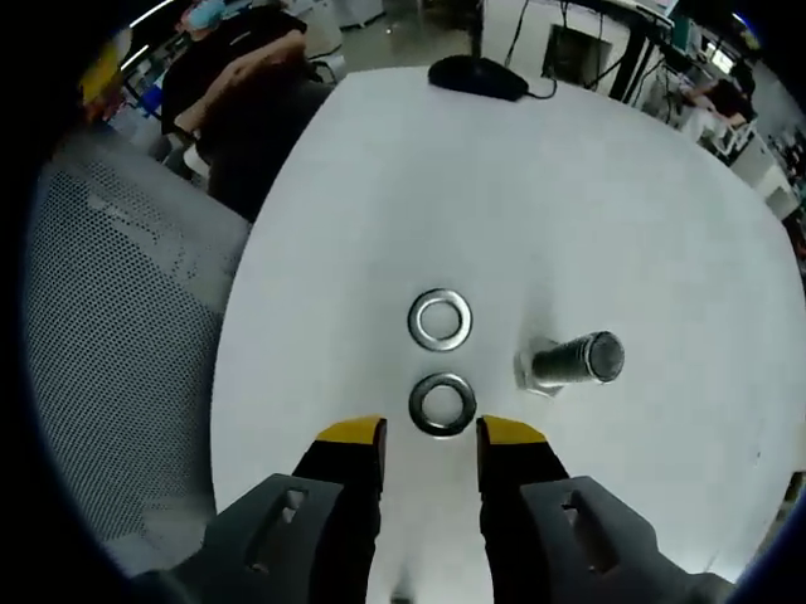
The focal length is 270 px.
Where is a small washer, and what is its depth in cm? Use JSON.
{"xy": [437, 296], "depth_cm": 15.4}
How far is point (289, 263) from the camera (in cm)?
17.3
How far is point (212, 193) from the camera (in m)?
0.52
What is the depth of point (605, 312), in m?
0.14
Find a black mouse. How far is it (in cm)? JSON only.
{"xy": [466, 74], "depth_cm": 20.1}
